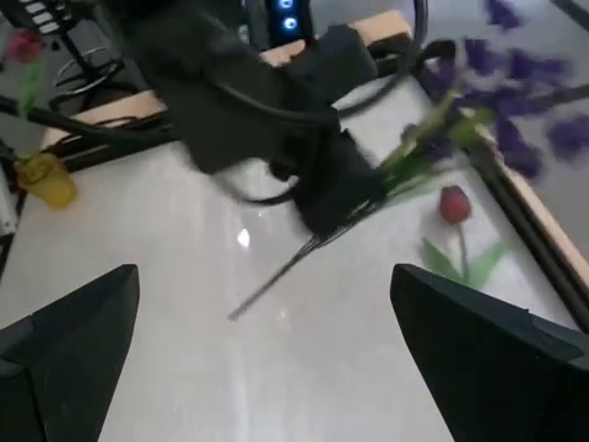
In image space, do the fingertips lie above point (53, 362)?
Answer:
yes
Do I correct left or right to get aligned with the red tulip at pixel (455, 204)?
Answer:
right
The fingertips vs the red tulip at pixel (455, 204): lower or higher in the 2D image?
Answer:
lower
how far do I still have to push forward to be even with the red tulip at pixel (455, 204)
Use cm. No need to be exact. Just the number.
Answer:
34
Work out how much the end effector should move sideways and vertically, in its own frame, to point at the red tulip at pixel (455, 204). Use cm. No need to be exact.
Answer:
24 right, 9 down
